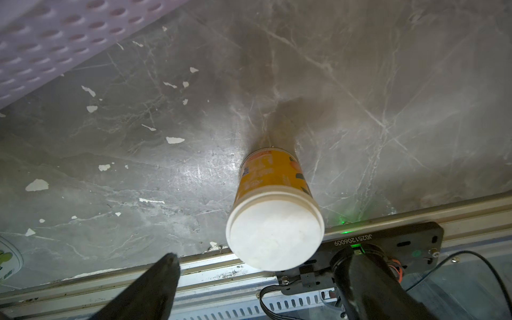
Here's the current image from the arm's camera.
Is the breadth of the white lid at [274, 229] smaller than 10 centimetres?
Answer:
yes
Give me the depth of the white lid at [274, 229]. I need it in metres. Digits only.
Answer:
0.119
